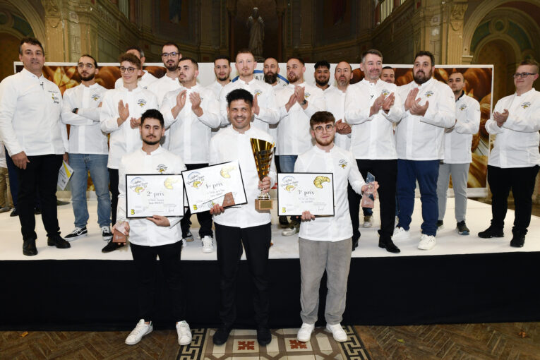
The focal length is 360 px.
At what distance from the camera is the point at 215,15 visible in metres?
15.9

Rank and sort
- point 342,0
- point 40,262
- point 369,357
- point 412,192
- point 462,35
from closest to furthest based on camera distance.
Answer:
point 369,357, point 40,262, point 412,192, point 462,35, point 342,0

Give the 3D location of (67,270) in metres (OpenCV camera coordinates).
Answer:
(-1.69, 0.76, 2.98)

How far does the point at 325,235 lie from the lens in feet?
8.40

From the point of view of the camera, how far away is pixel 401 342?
2748mm

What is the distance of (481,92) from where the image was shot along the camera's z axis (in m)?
7.02

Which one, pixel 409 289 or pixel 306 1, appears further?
pixel 306 1

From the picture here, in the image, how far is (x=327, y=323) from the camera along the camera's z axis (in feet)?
9.11

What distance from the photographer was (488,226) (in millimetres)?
4215

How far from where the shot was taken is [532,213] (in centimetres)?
674

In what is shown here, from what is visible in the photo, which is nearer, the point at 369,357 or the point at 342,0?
the point at 369,357

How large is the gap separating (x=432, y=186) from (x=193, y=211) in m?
2.37

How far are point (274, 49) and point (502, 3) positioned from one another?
10124 mm

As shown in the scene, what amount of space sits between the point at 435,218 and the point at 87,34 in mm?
9155

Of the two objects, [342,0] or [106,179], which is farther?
[342,0]

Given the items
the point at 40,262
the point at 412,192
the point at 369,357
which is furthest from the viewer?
the point at 412,192

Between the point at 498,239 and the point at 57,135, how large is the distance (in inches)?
177

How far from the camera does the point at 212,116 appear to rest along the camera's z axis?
10.7ft

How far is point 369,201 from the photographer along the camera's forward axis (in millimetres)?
2551

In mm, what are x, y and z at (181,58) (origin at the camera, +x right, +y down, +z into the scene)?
(-907, -1252, 3670)

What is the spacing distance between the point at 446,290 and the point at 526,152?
166 cm

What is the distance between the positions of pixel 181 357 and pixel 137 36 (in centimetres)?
1308

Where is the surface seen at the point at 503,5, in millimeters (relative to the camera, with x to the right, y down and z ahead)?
(6668, -4986, 10188)
